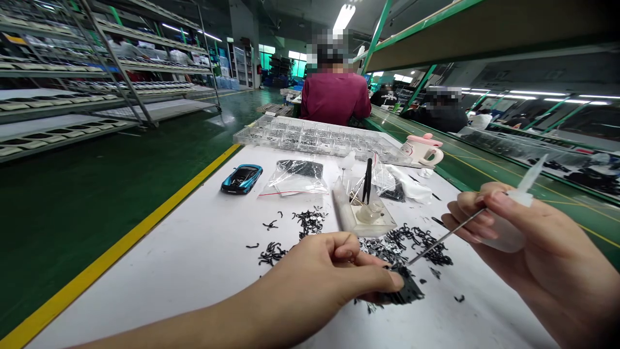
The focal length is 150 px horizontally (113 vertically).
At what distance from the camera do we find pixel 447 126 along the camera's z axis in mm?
1474

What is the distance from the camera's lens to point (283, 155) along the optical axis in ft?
1.338

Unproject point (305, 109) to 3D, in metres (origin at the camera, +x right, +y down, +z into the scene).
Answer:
(-0.077, -0.613, 1.092)

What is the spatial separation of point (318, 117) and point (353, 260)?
1.123 meters

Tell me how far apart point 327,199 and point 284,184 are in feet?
0.295

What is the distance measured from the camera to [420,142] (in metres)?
0.490

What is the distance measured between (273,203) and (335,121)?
3.416ft

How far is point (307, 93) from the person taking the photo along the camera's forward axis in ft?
3.378

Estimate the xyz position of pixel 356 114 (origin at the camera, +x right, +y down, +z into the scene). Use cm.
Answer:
(31.8, -62.2, 120.7)

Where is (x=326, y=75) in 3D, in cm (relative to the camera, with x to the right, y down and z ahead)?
(7.0, -86.6, 101.5)

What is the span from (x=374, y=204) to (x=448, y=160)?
712 mm

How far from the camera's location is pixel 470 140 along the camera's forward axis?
43.78 inches

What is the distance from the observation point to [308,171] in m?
0.338

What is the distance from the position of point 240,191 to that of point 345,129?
1.852 ft

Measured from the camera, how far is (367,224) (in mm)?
215

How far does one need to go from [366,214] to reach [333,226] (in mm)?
57

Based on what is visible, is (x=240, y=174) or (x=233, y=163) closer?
(x=240, y=174)

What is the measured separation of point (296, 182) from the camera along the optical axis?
0.995 ft

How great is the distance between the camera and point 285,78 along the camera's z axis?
783.7 centimetres
